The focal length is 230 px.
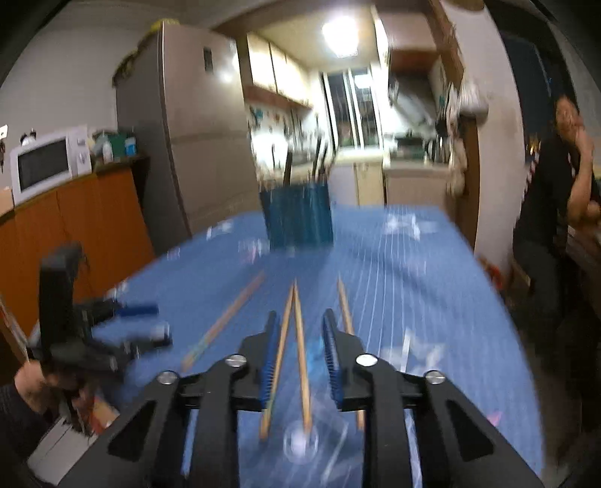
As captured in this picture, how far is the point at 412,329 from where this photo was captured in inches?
8.95

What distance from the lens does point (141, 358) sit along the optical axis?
0.234 metres

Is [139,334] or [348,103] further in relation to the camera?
[348,103]

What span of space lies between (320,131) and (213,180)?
267.1 cm

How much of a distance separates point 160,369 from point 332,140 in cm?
358.4

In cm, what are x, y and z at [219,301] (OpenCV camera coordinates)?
(-12.6, 7.3, 34.6)

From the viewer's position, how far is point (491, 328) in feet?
0.614

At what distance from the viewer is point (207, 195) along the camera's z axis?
99.4cm

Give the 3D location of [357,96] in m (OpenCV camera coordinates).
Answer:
(0.855, -2.370, 2.765)

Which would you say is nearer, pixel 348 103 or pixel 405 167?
pixel 405 167

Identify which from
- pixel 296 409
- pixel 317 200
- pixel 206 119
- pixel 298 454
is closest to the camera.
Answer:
pixel 298 454

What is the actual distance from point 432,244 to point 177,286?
1.689ft

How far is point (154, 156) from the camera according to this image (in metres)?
0.856

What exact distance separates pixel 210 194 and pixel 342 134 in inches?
111.93

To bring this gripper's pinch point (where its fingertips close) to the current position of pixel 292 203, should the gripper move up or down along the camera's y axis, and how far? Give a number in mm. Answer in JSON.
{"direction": "up", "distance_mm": 139}

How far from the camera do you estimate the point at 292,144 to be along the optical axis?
3117 millimetres

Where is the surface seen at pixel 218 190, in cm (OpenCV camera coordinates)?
(-39.6, -32.3, 105.8)

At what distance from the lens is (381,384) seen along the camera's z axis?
2.49 inches

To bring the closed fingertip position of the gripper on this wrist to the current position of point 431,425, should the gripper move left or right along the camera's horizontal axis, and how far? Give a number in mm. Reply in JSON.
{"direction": "right", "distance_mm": 39}

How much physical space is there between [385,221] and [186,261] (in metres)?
0.520

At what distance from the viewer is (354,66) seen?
246.6 centimetres

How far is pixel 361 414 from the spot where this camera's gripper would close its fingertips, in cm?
10.6

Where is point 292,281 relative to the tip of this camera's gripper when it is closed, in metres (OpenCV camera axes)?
(-0.013, 0.005, 0.243)

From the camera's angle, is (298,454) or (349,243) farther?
(349,243)

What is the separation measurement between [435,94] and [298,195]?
1936 millimetres

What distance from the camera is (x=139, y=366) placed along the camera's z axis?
0.718 ft

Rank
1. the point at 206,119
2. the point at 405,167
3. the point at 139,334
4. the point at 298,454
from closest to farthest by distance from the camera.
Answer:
1. the point at 298,454
2. the point at 139,334
3. the point at 206,119
4. the point at 405,167
